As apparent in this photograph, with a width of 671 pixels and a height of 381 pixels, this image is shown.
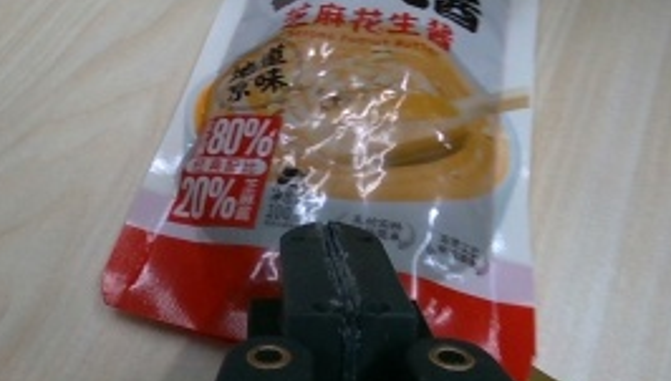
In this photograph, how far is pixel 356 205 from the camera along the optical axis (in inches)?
4.89

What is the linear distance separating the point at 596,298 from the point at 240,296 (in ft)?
0.28

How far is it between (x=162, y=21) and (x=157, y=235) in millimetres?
76

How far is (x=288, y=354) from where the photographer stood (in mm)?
68

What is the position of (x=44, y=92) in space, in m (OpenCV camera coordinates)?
(-0.083, -0.028, 0.151)

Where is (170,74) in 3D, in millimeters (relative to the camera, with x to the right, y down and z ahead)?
(-48, -34, 158)

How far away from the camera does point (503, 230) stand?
0.461ft

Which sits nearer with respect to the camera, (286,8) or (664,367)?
(664,367)

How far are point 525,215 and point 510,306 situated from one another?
29 mm

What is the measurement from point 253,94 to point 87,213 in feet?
0.17

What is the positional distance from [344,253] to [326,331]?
0.02 meters

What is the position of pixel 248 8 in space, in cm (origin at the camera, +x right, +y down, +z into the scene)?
(-2.6, -5.4, 16.6)

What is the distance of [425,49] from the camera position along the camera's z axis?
0.481ft

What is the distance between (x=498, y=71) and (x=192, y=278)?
105mm

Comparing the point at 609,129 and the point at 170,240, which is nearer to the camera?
the point at 170,240

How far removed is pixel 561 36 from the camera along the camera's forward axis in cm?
18.0

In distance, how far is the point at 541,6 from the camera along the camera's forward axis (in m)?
0.19

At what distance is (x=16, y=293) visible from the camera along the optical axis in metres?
0.12

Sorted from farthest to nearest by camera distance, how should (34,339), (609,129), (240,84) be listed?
(609,129), (240,84), (34,339)

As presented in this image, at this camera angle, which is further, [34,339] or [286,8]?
[286,8]

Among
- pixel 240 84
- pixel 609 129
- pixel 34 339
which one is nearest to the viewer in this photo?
pixel 34 339

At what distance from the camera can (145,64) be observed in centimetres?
16.0

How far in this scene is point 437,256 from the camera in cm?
12.2
